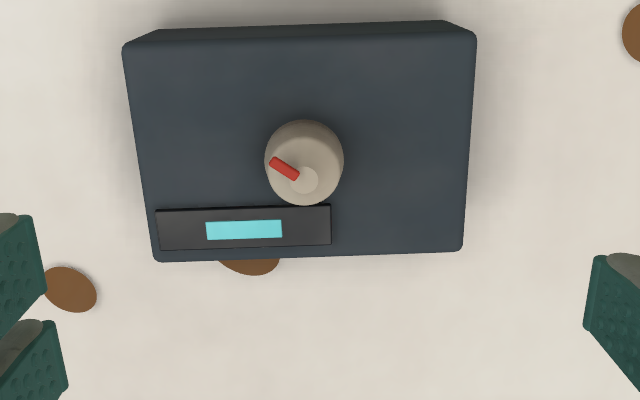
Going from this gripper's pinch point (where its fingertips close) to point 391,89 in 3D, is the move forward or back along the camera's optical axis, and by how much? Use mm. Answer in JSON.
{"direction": "forward", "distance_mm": 83}

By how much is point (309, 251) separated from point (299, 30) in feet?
0.29

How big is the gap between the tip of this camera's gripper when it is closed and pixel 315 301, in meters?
0.18

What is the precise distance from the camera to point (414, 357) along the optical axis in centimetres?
32.1

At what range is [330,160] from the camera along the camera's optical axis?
0.668ft

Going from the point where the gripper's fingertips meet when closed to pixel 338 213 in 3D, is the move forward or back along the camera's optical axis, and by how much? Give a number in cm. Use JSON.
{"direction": "forward", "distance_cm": 10.1}

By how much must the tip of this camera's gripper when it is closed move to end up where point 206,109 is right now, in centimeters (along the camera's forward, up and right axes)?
(8.4, 5.5, -4.2)

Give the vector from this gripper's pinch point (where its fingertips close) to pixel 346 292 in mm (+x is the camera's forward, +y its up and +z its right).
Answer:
(173, -27, 14)

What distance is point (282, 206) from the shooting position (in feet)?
0.75

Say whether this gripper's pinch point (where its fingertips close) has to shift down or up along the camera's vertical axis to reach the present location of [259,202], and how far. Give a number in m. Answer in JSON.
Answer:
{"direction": "up", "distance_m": 0.021}

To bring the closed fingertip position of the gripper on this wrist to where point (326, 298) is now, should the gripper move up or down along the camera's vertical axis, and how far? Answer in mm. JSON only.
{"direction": "down", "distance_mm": 30}

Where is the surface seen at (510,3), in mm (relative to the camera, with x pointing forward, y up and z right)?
(251, 85, 83)

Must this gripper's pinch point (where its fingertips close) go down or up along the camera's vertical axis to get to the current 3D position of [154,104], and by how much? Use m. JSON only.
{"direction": "up", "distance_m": 0.057}

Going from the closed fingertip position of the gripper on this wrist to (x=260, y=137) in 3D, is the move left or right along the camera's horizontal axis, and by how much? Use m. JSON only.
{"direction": "left", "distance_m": 0.023}

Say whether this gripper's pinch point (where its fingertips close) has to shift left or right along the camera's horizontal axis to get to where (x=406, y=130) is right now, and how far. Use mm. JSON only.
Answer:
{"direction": "right", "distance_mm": 33}

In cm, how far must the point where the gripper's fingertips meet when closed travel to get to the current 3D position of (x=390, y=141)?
10.4

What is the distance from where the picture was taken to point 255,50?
207 mm

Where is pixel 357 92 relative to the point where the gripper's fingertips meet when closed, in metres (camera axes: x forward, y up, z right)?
(0.083, 0.062, 0.014)

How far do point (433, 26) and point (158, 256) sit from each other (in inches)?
5.65

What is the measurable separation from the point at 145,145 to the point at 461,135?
120 millimetres
